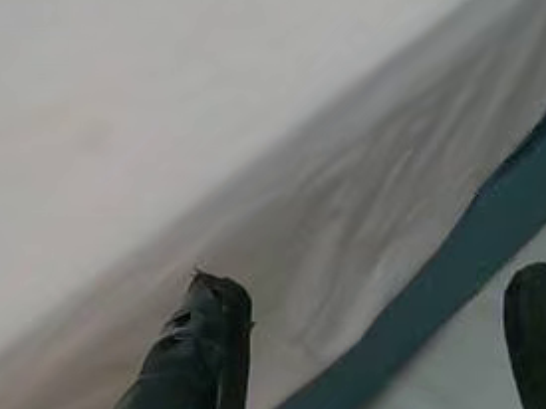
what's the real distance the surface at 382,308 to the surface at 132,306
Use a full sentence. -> The actual distance between the surface at 382,308 and the surface at 132,306 is close to 0.280 metres.
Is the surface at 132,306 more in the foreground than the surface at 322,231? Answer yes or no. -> yes
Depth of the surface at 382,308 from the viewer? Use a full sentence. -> The surface at 382,308 lies at roughly 0.775 metres from the camera.
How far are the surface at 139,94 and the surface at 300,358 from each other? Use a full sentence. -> Measured point to point, the surface at 139,94 and the surface at 300,358 are 0.273 metres apart.
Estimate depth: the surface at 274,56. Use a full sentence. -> The distance from the camera to the surface at 274,56 is 0.681 metres.
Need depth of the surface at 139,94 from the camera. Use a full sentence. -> Along the camera's viewing axis, the surface at 139,94 is 0.677 metres out.
